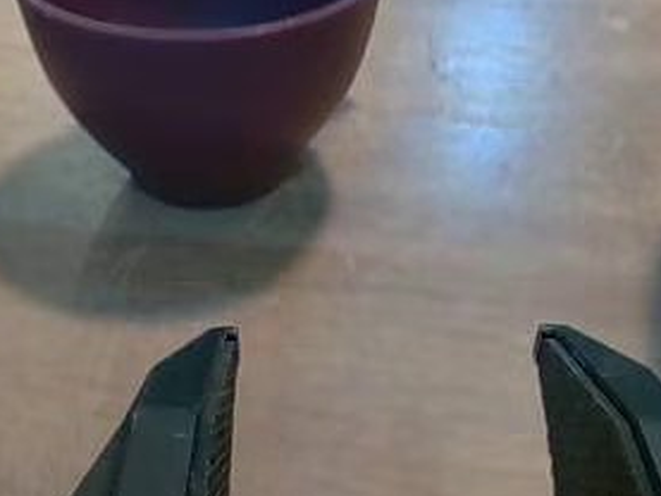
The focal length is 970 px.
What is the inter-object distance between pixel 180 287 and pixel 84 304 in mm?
25

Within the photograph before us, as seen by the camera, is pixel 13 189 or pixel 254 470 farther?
pixel 13 189

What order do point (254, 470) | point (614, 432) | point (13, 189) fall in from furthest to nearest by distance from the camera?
1. point (13, 189)
2. point (254, 470)
3. point (614, 432)

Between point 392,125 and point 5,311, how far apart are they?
141mm

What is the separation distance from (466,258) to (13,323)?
0.400 ft

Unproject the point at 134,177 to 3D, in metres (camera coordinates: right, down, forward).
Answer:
(-0.057, -0.021, 0.278)

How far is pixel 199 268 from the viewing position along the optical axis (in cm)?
26.0

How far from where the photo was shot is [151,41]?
0.720 ft

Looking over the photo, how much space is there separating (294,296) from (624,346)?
83 mm

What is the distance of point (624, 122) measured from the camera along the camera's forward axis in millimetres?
330

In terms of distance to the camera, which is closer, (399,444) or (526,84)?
(399,444)

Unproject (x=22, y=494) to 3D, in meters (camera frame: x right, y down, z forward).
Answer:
(-0.065, 0.052, 0.202)

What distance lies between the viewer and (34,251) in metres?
0.264

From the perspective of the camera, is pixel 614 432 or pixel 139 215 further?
pixel 139 215

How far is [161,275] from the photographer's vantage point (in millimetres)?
258

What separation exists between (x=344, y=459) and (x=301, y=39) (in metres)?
0.098

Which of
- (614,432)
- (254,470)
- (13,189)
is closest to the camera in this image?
(614,432)

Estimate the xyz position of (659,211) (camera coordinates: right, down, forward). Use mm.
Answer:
(97, -11, 290)

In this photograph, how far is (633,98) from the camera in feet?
1.127

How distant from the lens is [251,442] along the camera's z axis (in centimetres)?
21.4

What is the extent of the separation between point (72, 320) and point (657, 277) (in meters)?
0.156

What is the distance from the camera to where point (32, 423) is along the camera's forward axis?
0.216m

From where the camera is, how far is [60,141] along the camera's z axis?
30.6 cm
